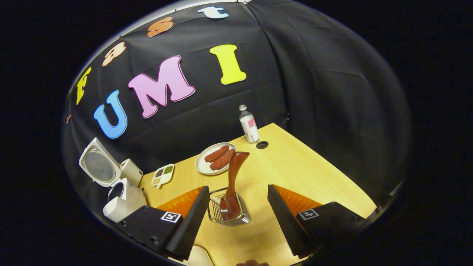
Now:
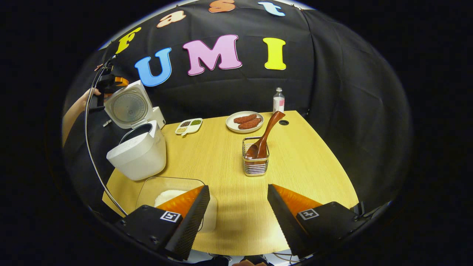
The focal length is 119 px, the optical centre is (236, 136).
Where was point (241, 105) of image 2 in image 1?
[210, 137]
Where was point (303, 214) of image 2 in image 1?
on the gripper
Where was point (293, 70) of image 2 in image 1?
[256, 76]
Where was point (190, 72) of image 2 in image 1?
[144, 115]
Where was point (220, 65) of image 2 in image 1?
[172, 98]
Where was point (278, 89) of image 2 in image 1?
[242, 107]
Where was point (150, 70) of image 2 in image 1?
[108, 120]
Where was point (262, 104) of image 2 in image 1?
[233, 129]
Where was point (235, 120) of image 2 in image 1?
[206, 159]
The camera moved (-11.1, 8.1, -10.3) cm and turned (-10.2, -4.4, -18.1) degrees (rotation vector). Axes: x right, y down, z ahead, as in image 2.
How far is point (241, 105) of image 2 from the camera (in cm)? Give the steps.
Same point in image 1: (210, 137)
Lens distortion: too large to triangulate
Depth ≈ 84.6 cm
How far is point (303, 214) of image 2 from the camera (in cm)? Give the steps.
Same point in image 1: it moves with the camera, so can't triangulate
Depth ≈ 6.0 cm
